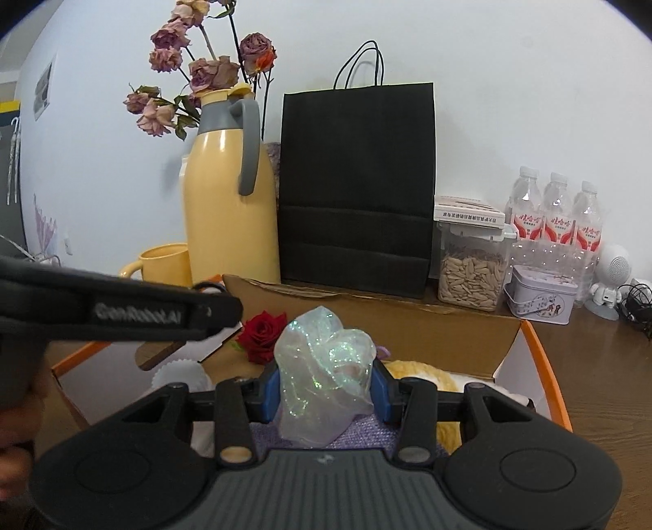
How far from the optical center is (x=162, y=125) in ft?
1.370

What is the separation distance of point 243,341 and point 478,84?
55.3 centimetres

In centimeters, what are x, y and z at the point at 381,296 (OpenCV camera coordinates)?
(8.5, 0.4, 46.9)

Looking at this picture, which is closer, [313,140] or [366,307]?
[366,307]

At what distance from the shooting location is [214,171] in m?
0.355

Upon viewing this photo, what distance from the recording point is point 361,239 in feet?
1.523

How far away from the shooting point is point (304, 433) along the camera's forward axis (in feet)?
0.395

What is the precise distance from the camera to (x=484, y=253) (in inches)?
15.10

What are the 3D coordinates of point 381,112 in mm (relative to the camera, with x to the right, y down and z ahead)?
(81, -267, 384)

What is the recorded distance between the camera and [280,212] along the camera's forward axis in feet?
1.655

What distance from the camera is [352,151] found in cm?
42.6

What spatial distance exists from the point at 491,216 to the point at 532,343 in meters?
0.207

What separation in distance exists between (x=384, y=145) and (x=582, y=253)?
0.384m

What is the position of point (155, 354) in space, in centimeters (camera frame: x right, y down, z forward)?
(-15.9, 5.6, 24.7)

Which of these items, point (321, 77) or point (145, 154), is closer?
point (321, 77)

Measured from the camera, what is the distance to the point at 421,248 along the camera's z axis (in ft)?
1.411

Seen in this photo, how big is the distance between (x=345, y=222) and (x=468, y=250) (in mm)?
193

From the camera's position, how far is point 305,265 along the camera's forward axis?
1.694 ft

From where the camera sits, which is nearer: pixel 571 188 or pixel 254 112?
pixel 254 112

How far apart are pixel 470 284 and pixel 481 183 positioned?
19.9 cm

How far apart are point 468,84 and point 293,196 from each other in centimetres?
37.9

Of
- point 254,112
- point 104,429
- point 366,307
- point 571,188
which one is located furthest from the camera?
point 571,188

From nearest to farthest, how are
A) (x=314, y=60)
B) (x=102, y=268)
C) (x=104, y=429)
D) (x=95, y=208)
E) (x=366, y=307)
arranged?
1. (x=104, y=429)
2. (x=366, y=307)
3. (x=314, y=60)
4. (x=95, y=208)
5. (x=102, y=268)
